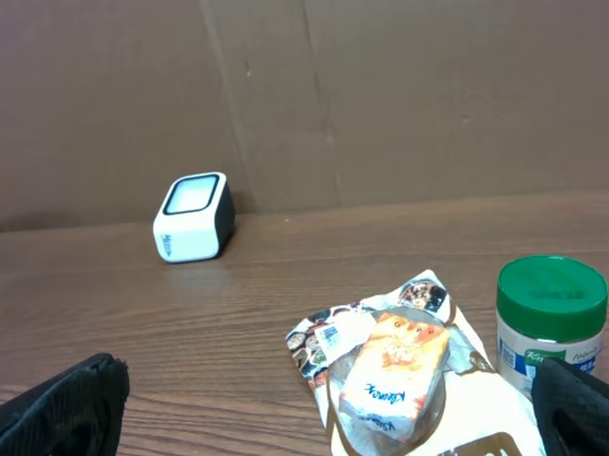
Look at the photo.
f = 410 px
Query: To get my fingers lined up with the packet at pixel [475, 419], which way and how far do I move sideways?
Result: 8.2 cm to the right, roughly.
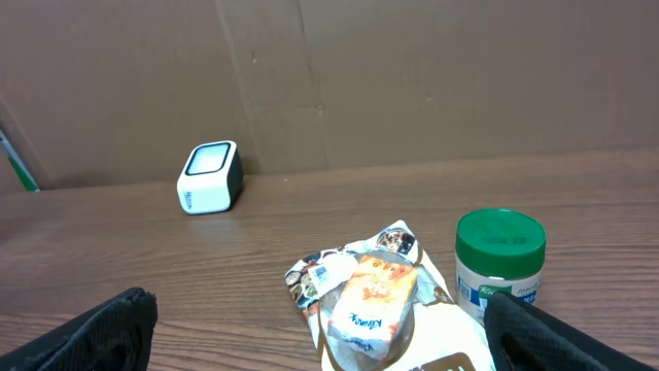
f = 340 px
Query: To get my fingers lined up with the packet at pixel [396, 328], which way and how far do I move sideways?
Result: 5.0 cm to the right, roughly.
